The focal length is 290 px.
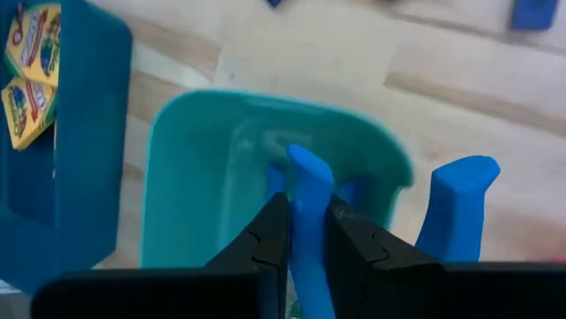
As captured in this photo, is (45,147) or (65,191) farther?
(45,147)

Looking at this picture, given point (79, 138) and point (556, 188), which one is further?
point (79, 138)

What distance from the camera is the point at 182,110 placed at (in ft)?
0.536

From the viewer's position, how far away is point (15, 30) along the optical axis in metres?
0.271

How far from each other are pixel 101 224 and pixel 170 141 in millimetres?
159

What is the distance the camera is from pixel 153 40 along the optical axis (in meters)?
0.249

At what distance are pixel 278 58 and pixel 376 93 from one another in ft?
0.247

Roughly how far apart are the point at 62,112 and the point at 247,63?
13.9 cm

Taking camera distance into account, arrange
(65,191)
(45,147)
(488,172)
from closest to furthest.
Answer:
(488,172) < (65,191) < (45,147)

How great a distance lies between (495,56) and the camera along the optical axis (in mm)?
176

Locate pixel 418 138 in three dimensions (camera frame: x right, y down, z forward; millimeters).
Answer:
(91, -14, 196)

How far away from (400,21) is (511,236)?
0.511 ft

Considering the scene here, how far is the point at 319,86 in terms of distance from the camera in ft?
0.693

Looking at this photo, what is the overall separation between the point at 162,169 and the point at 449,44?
19.4 cm

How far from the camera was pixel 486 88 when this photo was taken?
179mm

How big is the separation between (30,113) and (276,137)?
0.244 metres

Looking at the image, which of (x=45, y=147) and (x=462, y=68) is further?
(x=45, y=147)

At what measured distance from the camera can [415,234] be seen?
206 mm

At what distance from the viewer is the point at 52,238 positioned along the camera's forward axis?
0.311 m

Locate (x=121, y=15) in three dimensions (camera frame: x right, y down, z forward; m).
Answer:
(-0.144, -0.128, 0.255)

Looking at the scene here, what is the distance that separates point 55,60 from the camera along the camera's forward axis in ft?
0.807

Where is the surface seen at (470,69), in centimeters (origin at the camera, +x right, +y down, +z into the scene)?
(11.7, -5.6, 18.0)

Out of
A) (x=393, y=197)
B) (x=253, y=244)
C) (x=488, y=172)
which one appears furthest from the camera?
(x=393, y=197)
